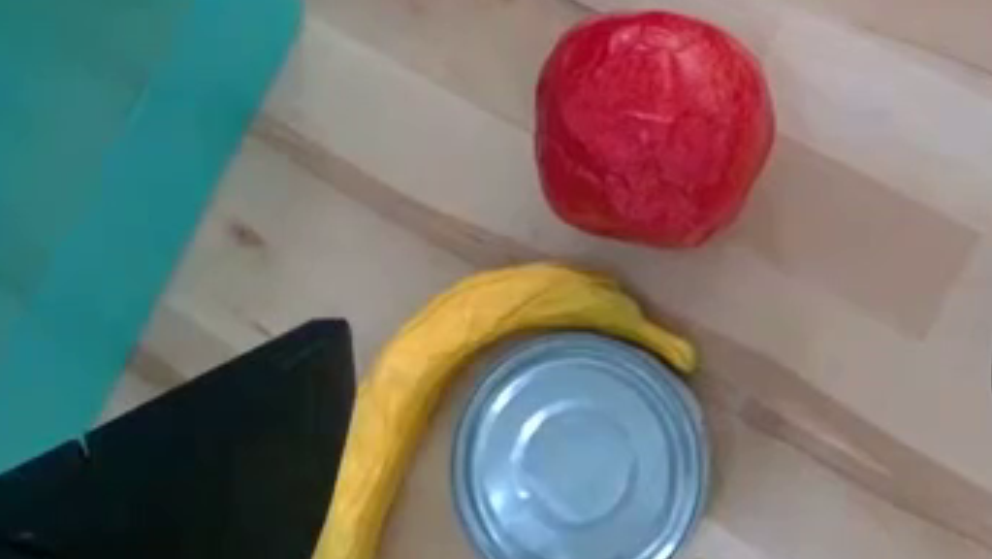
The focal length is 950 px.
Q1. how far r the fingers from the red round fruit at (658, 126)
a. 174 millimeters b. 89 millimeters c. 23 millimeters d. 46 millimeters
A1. a

